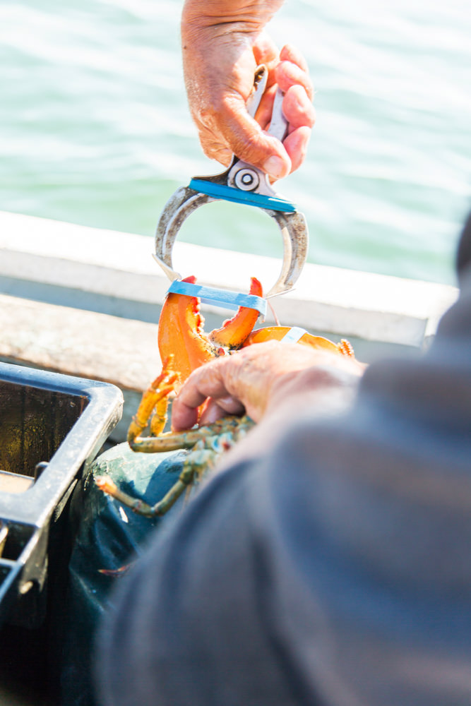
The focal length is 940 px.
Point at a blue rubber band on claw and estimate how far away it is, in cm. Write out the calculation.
Position in the image: (219, 296)
Edges: (169, 286), (266, 306)
Size in the image = sqrt((266 - 169)^2 + (306 - 286)^2) = 99 px
Physical size ≈ 8.0 cm
Distance = focal length * physical size / size in the image = 940 * 8.0 / 99 = 76.0 cm
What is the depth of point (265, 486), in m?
0.447
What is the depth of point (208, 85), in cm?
85.0
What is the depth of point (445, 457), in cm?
42.4
